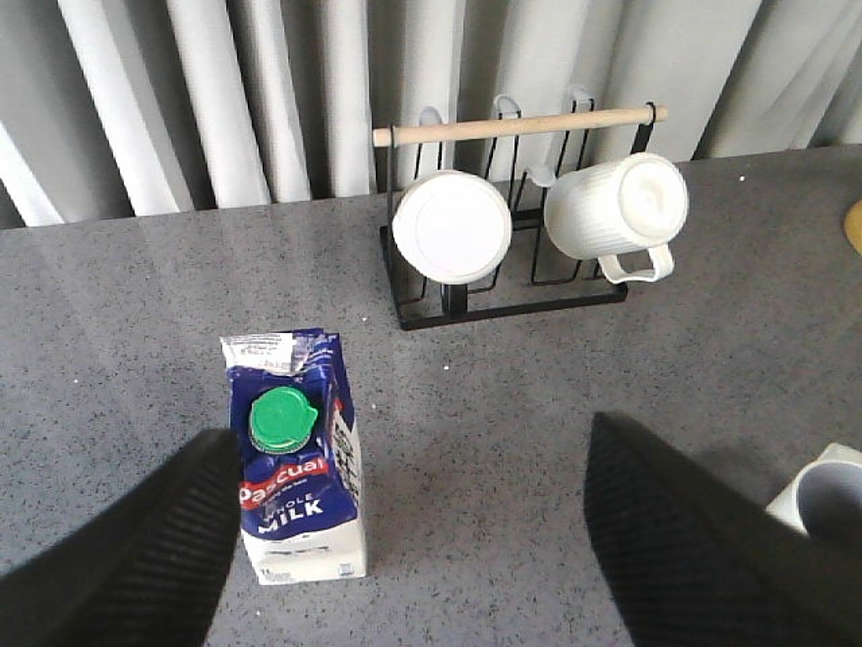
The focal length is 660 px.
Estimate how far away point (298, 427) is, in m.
0.34
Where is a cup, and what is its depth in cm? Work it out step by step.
Location: (609, 209)
Edge pixels: (544, 221), (686, 215)
Size in the image = √((686 − 544)² + (221 − 215)²) = 142 px
Physical size ≈ 12.1 cm
Depth = focal length × physical size ÷ size in the image = 660 × 12.1 ÷ 142 = 56.2 cm
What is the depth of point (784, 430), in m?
0.57
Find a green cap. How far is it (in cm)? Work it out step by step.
Location: (283, 418)
Edge pixels: (277, 453), (288, 387)
Size in the image = √((288 − 277)² + (453 − 387)²) = 67 px
Physical size ≈ 3.4 cm
Depth = focal length × physical size ÷ size in the image = 660 × 3.4 ÷ 67 = 33.5 cm
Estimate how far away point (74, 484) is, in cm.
51.1
